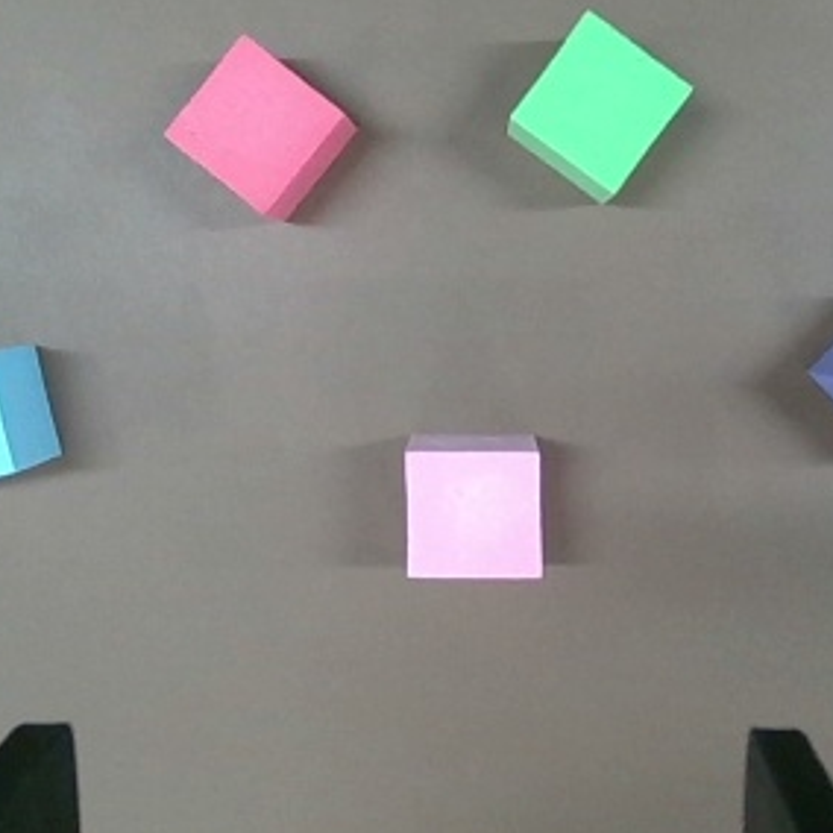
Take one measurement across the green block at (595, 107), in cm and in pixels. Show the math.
Physical size ≈ 5.9 cm
Edge pixels: (545, 69), (650, 148)
Size in pixels = √((650 - 545)² + (148 - 69)²) = 131 px
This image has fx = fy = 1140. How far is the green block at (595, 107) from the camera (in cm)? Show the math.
Distance from the camera = focal length × physical size / size in pixels = 1140 × 5.9 / 131 = 51.3 cm
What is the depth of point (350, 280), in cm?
58.0
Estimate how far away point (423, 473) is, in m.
0.53
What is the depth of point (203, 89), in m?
0.52
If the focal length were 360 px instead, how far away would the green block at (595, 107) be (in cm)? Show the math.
Distance from the camera = focal length × physical size / size in pixels = 360 × 5.9 / 131 = 16.2 cm
